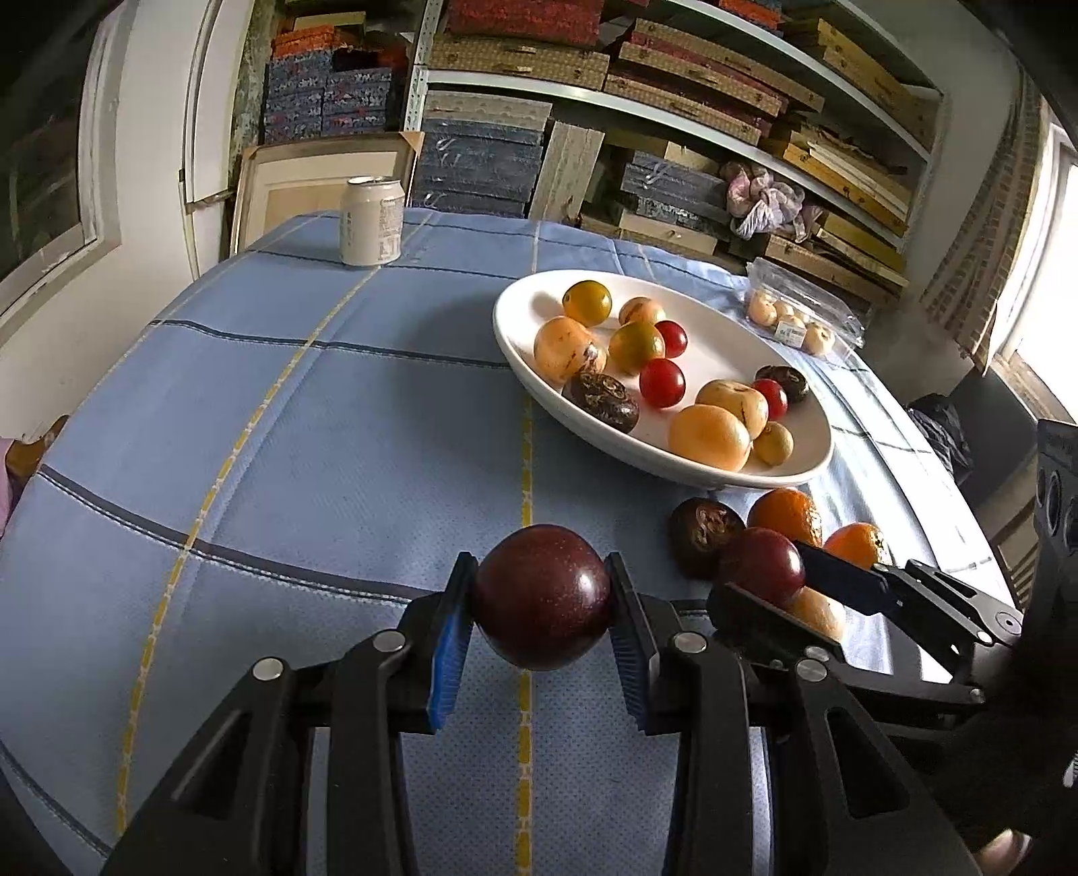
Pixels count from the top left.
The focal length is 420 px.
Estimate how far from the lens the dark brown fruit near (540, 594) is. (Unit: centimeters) It's about 9.2 cm away.
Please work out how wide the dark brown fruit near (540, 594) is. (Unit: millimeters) roughly 35 mm
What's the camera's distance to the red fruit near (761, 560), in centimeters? About 14.4 cm.
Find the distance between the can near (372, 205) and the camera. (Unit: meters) Depth: 0.305 m.
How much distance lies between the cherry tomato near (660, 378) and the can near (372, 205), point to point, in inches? My estimate is 11.7 in.
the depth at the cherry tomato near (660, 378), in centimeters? Its depth is about 24.1 cm.
